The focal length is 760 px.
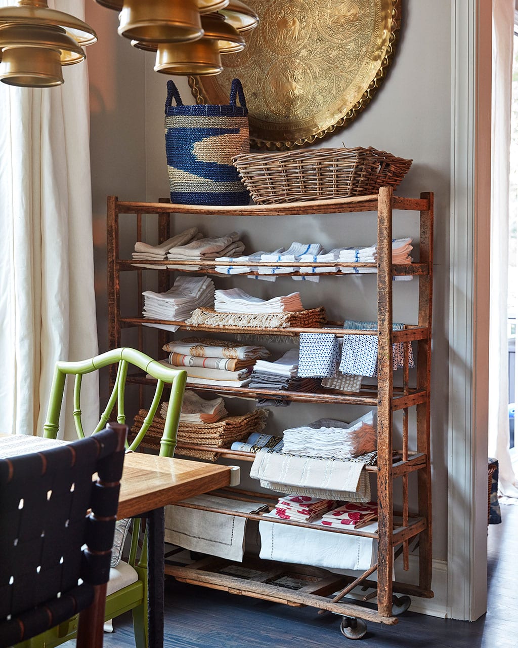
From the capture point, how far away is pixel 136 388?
3.15m

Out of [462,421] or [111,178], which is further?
[111,178]

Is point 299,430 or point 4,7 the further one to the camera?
point 299,430

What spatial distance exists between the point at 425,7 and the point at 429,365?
1199 millimetres

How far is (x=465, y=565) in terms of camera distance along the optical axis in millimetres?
2551

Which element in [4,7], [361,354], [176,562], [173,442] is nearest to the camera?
[4,7]

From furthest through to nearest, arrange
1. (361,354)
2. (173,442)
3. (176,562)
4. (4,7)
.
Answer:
(176,562)
(361,354)
(173,442)
(4,7)

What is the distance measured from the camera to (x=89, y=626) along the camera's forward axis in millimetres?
1144

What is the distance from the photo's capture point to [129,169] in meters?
3.09

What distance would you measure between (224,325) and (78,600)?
1595mm

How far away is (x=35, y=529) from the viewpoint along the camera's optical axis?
3.34ft

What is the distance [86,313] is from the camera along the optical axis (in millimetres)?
2688

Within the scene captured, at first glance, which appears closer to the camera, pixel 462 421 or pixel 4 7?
pixel 4 7

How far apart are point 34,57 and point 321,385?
1.56m

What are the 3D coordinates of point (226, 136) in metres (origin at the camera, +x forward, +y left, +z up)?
(2.66, 0.11, 0.66)

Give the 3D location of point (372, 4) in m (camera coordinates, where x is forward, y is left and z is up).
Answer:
(2.60, -0.39, 1.09)

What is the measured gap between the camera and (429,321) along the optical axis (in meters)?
2.55

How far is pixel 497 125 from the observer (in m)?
3.98

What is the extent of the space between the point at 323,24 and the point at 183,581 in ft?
6.64

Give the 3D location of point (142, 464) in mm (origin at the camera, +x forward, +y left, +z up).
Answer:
(1606, 245, -296)

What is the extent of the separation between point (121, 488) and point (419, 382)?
4.69 feet

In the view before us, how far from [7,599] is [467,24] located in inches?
86.7

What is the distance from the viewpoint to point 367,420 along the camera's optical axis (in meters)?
2.61
